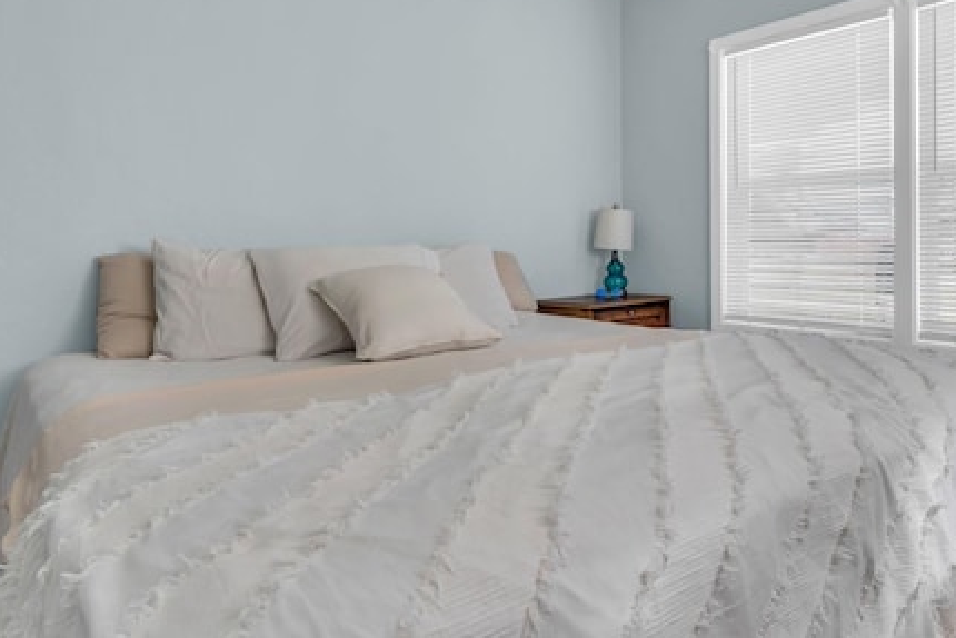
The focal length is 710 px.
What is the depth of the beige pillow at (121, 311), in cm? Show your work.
Opposite edges: (125, 252), (124, 359)
True size ≈ 34.8 cm
Apparent size = √((125 − 124)² + (359 − 252)²) = 107 px
Distance = focal length × true size / apparent size = 710 × 34.8 / 107 = 230.9 cm
